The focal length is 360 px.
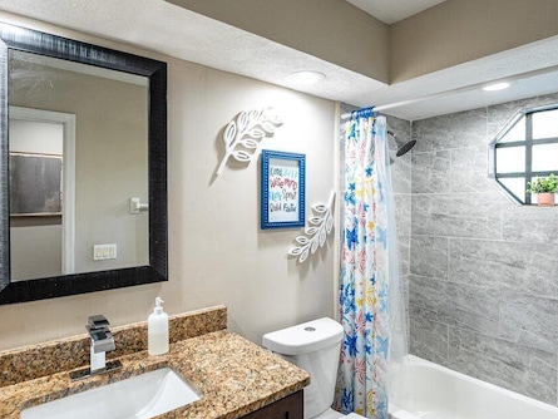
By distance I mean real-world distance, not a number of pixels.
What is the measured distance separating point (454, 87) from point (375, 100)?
46 centimetres

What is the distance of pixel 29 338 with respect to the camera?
1.27 m

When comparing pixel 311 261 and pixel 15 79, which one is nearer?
pixel 15 79

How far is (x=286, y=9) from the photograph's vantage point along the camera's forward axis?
1.47m

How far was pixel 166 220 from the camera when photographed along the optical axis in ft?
5.10

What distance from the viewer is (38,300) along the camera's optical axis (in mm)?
1273

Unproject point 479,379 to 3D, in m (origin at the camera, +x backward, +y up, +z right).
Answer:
(-2.47, -1.14, 1.35)

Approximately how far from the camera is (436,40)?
1.72 meters

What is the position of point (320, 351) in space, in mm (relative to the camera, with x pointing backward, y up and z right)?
(-1832, -714, 207)

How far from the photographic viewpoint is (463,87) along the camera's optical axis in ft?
6.44

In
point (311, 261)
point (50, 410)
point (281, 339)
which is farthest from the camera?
point (311, 261)

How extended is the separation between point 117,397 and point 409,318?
2.24m

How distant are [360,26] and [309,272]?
133 cm

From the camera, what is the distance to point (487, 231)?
242 cm

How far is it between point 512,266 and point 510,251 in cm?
9

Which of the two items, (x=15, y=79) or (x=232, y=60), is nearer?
(x=15, y=79)

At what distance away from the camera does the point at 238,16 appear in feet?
4.32

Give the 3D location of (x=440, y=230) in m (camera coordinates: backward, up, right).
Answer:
(-2.66, -0.15, 1.18)

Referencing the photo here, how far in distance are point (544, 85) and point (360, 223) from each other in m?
1.26

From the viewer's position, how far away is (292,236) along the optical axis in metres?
2.06

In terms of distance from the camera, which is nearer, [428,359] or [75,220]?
[75,220]

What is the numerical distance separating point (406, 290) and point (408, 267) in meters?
0.17

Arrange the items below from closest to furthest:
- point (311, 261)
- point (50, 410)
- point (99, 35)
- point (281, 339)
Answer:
point (50, 410)
point (99, 35)
point (281, 339)
point (311, 261)
